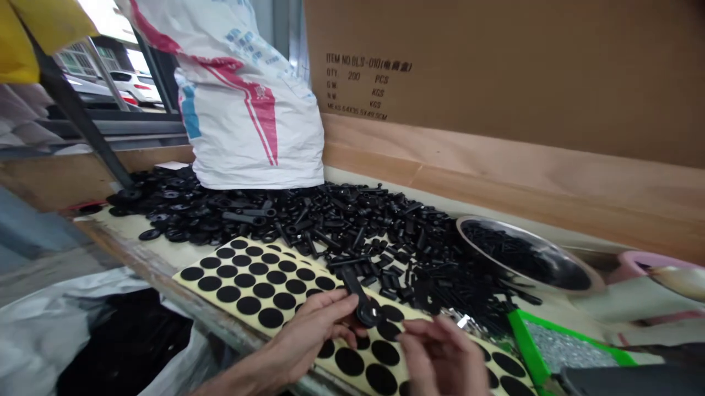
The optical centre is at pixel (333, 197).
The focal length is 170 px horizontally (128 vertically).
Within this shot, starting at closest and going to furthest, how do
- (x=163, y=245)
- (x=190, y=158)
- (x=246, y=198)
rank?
1. (x=163, y=245)
2. (x=246, y=198)
3. (x=190, y=158)

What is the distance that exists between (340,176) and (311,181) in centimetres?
18.2

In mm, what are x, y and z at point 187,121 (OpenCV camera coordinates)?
(-359, -248, 424)

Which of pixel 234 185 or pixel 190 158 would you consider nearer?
pixel 234 185

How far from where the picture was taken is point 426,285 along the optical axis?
354 mm

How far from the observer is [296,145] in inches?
18.54

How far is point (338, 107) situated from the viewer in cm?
55.4

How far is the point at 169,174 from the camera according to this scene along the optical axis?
0.506 metres

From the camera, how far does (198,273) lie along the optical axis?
30.5cm

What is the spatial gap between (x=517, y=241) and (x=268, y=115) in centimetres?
83.2

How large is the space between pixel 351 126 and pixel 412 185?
0.332 m

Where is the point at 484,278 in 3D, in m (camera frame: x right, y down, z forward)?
(0.340, 0.241, 0.387)

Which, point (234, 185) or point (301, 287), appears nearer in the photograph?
point (301, 287)

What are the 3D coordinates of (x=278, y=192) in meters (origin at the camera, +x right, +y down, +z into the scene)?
(-0.182, -0.022, 0.567)

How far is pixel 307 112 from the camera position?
456mm

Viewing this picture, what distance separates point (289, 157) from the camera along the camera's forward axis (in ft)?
1.571

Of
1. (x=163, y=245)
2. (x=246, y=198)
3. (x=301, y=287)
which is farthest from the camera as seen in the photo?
(x=246, y=198)

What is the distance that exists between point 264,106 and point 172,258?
0.477 metres

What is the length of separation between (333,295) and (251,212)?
0.302 m

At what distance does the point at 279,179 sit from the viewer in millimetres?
481

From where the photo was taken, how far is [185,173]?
50.4cm

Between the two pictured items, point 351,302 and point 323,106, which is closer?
point 351,302

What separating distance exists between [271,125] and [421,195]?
54.7 centimetres
